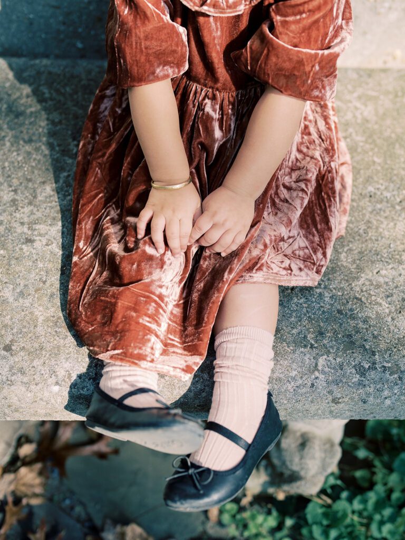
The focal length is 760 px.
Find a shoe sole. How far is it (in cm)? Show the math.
Pixel: (156, 436)
Opposite edges: (84, 424), (202, 441)
Apparent size = √((202 - 84)² + (441 - 424)²) = 119 px
Real size ≈ 13.4 cm
Distance from the camera = focal length · real size / apparent size = 760 · 13.4 / 119 = 85.6 cm
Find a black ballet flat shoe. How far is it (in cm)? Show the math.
Pixel: (144, 423)
Opposite edges: (88, 408), (202, 437)
Apparent size = √((202 - 88)² + (437 - 408)²) = 118 px
Real size ≈ 13.2 cm
Distance from the camera = focal length · real size / apparent size = 760 · 13.2 / 118 = 85.0 cm
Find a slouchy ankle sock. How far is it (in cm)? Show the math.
Pixel: (237, 392)
Opposite edges: (218, 469), (253, 327)
Apparent size = √((253 - 218)² + (469 - 327)²) = 146 px
Real size ≈ 18.0 cm
Distance from the camera = focal length · real size / apparent size = 760 · 18.0 / 146 = 93.7 cm
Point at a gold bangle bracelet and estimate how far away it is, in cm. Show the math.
Pixel: (171, 185)
Opposite edges: (152, 186), (189, 182)
Apparent size = √((189 - 152)² + (186 - 182)²) = 37 px
Real size ≈ 4.7 cm
Distance from the camera = focal length · real size / apparent size = 760 · 4.7 / 37 = 96.5 cm
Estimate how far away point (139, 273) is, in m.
0.941
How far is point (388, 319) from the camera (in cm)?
103.3
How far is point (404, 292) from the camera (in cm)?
106.0
